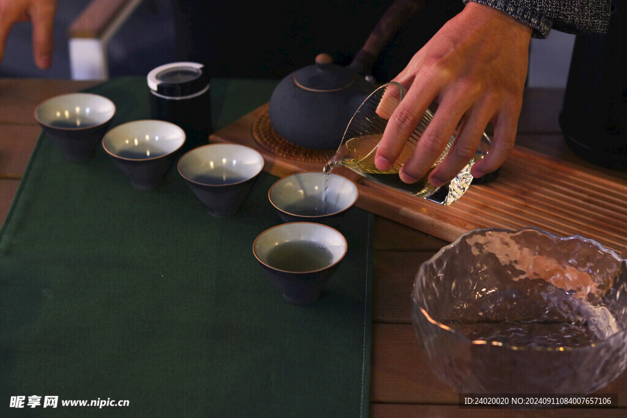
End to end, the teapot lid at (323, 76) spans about fifty-five millimetres.
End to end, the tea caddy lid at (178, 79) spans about fifty-five millimetres.
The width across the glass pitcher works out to seventy millimetres.
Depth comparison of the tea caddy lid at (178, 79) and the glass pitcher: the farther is the tea caddy lid.
